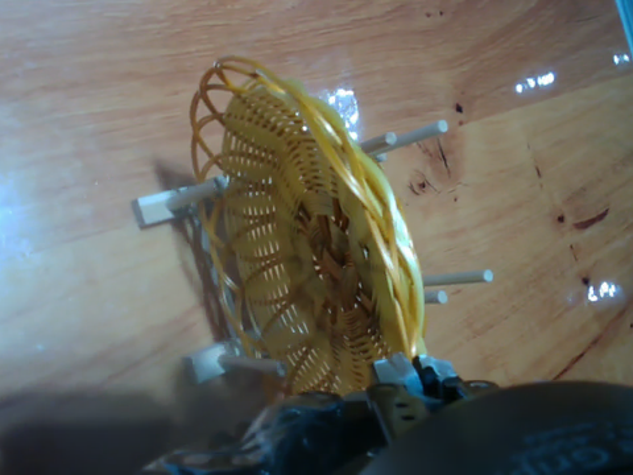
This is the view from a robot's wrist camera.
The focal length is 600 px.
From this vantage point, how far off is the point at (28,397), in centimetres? 36.7 cm
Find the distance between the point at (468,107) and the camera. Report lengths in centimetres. 58.0 cm
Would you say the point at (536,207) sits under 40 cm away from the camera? no
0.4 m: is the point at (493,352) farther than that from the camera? yes
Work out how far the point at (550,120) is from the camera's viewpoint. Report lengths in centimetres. 63.7 cm
